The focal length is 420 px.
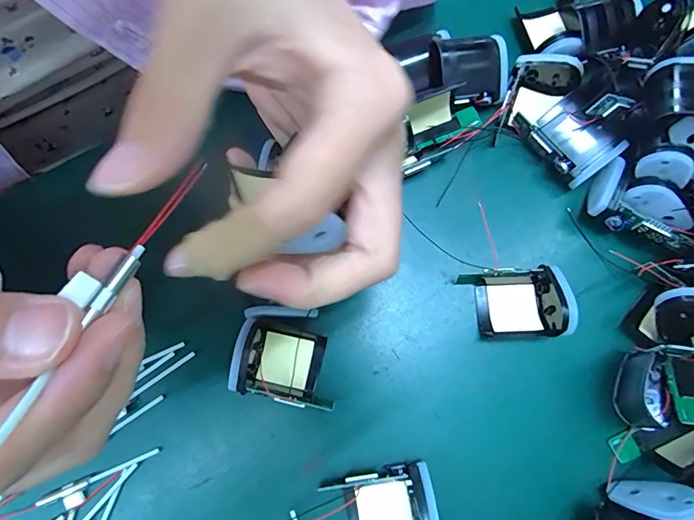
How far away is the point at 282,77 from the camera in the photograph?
0.119 m

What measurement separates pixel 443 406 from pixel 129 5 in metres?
0.239

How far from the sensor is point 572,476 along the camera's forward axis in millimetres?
208

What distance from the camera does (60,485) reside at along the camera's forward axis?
0.203 meters

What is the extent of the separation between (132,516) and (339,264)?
0.569ft

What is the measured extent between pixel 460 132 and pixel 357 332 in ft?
0.400

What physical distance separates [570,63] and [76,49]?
25.2 centimetres

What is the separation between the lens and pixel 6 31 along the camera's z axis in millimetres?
174

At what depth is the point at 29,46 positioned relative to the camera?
18.5 cm

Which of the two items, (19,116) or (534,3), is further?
(534,3)

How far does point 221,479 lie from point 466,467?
4.82 inches

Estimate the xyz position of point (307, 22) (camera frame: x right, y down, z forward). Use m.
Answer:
(-0.011, -0.064, 0.113)

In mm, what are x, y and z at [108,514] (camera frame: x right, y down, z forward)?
(-115, 123, 201)

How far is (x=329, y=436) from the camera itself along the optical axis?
21.1 centimetres

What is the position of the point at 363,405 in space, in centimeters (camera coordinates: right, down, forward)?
(0.9, 7.5, 21.4)

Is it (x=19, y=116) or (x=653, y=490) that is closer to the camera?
(x=653, y=490)

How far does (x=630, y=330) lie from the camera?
22.0 cm

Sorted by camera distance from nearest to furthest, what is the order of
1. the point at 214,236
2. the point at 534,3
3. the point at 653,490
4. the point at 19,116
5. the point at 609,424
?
the point at 214,236 < the point at 653,490 < the point at 609,424 < the point at 19,116 < the point at 534,3

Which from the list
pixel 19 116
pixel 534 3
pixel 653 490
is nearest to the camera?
pixel 653 490

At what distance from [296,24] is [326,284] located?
75mm

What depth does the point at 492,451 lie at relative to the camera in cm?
21.2

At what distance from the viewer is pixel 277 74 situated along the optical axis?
119 millimetres

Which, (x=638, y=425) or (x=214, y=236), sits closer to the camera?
(x=214, y=236)
